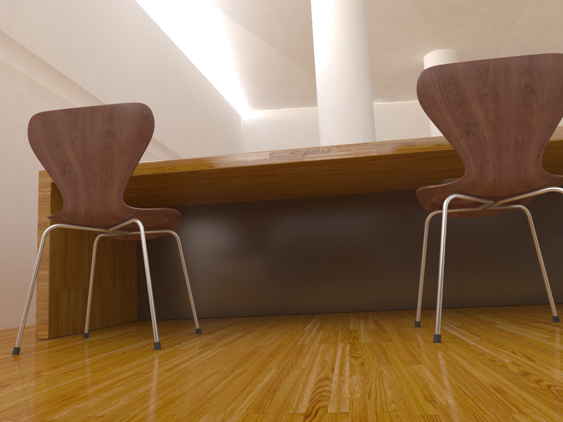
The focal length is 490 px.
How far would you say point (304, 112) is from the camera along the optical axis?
8.22 metres

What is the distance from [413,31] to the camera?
19.0 feet

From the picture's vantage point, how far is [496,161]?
122cm

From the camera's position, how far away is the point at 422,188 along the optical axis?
52.4 inches

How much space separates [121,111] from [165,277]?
47.4 inches

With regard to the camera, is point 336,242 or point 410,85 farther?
point 410,85

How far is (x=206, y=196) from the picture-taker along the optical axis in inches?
87.2

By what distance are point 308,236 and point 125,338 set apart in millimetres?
1027

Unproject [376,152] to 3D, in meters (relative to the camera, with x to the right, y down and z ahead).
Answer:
(0.32, -0.20, 1.63)

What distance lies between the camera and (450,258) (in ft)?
7.36

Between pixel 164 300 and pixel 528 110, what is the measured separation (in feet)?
5.99

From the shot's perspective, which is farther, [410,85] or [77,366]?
[410,85]

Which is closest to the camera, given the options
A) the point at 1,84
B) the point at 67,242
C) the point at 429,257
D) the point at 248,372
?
the point at 248,372

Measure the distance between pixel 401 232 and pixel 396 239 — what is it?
0.04 metres

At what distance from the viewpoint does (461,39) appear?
19.8ft

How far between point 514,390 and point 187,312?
190 centimetres

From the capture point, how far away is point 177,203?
2353mm

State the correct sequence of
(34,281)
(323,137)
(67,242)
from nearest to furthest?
(34,281), (67,242), (323,137)

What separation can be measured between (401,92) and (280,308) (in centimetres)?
610

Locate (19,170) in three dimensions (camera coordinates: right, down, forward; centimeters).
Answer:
(-134, -21, 249)

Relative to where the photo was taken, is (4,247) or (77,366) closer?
(77,366)

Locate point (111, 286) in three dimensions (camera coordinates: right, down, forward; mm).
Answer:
(-758, 335, 2178)

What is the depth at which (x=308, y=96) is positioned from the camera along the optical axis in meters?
7.74
